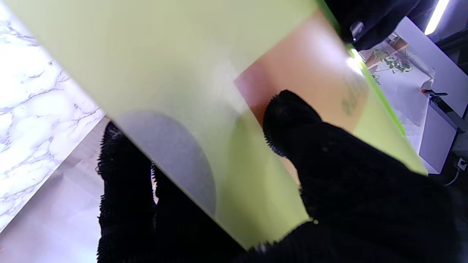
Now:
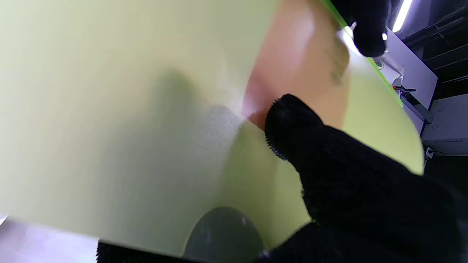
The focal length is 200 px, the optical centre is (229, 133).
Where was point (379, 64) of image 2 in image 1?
[407, 66]
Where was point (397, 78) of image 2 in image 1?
[426, 81]
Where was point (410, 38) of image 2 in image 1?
[445, 41]
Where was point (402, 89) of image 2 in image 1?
[431, 93]
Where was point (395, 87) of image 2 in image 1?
[424, 91]
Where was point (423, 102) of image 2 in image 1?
[457, 109]
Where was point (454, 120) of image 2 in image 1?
out of view
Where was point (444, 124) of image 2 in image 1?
out of view
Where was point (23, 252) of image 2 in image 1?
[49, 225]
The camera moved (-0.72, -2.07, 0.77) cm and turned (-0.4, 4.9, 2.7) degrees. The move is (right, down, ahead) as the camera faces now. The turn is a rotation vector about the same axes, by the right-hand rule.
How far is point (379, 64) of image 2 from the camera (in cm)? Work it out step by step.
In image 1: (407, 66)
Lens distortion: small
With the camera's turn undone = (407, 66) rotated by (0.4, -4.9, -2.7) degrees = (376, 62)
Disparity in x = 376 - 379 = -3 px, too small to triangulate
Estimated depth ≈ 109.5 cm
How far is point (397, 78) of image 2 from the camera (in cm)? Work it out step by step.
In image 1: (426, 81)
Lens distortion: too large to triangulate
Estimated depth ≈ 113.8 cm
